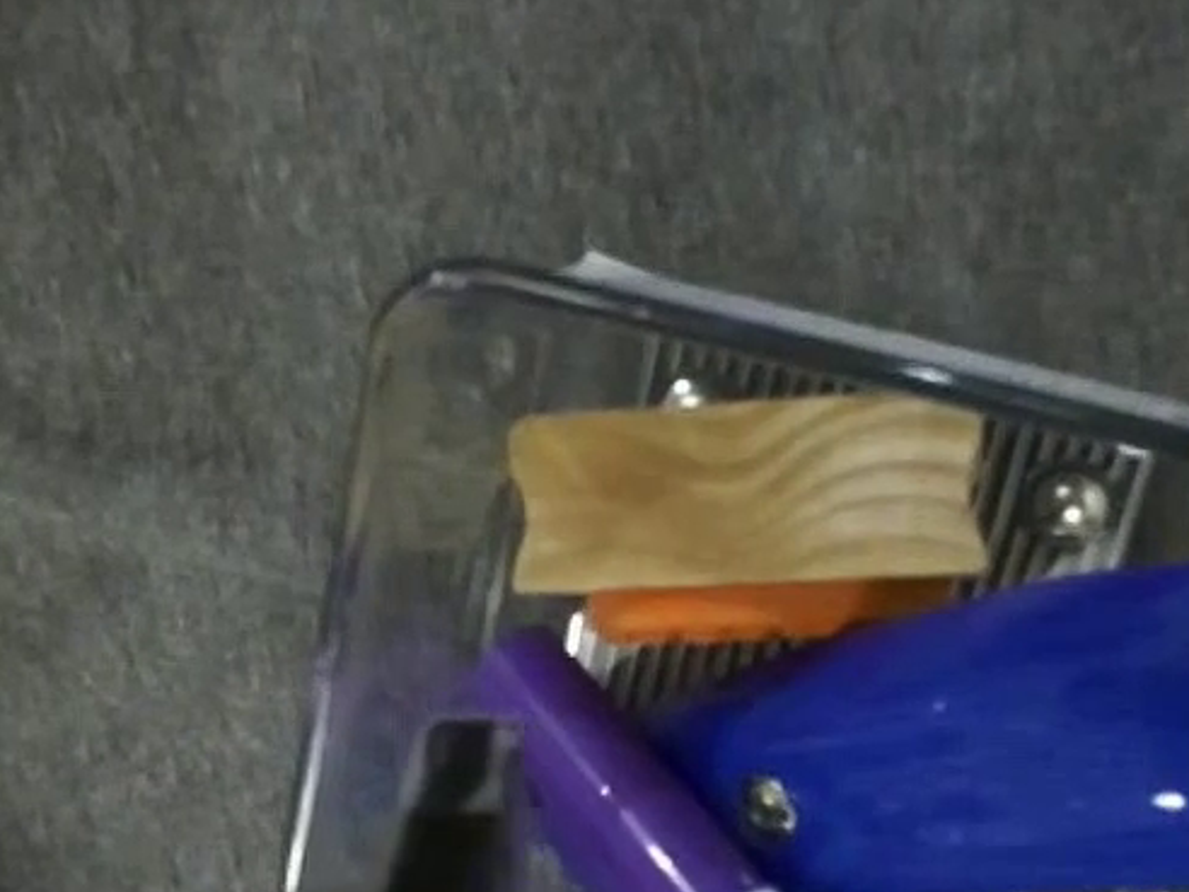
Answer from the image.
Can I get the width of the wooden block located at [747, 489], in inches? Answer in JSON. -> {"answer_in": 0.8}
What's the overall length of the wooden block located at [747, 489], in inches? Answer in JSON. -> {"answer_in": 2.0}
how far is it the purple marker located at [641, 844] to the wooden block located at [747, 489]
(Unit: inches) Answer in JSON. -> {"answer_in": 1.7}
